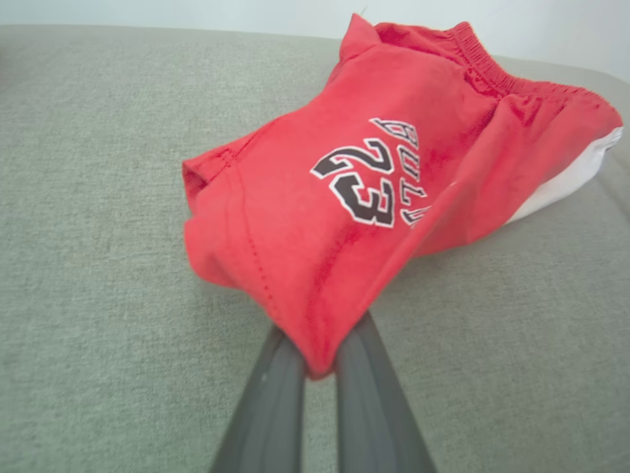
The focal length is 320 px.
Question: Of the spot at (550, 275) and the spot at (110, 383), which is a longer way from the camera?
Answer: spot at (550, 275)

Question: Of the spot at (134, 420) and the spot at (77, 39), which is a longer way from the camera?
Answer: spot at (77, 39)

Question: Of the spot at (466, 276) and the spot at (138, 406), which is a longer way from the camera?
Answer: spot at (466, 276)

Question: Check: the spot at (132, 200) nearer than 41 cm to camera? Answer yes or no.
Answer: Yes.

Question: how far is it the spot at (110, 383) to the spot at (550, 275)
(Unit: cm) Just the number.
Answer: 23.6

